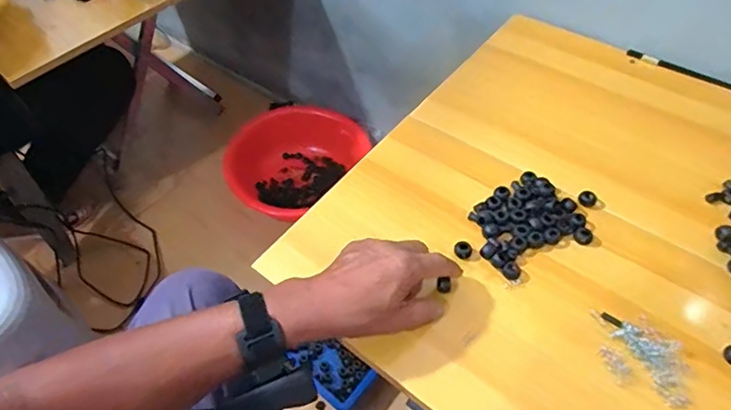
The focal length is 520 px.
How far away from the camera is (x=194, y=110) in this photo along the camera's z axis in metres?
1.48

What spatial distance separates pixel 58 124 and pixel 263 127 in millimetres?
451

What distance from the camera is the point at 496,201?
582mm

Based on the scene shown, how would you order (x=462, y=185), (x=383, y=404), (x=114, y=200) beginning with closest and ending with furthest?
(x=462, y=185) < (x=383, y=404) < (x=114, y=200)

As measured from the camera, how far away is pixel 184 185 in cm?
121.3

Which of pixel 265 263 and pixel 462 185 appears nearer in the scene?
pixel 265 263

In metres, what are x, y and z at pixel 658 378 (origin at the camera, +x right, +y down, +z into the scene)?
(0.239, 0.142, 0.484)

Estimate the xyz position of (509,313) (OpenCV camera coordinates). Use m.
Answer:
(0.129, 0.099, 0.515)

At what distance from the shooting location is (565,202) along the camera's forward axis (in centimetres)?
58.1

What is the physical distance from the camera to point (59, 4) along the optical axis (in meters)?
0.82

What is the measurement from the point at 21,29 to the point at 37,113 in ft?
0.54

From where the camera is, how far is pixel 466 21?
0.90m

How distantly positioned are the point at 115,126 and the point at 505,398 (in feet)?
3.07

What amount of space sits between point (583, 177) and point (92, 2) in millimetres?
827

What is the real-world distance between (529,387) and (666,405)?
10.2 cm

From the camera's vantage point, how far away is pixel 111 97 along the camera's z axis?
38.28 inches

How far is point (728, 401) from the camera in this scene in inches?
18.77

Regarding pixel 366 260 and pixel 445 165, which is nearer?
pixel 366 260

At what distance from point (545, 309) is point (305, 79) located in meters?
0.97

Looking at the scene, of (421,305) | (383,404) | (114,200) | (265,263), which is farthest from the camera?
(114,200)

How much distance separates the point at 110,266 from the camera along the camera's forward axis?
1060mm

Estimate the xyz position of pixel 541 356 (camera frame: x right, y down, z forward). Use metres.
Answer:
(0.151, 0.132, 0.498)

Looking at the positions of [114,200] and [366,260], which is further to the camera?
[114,200]
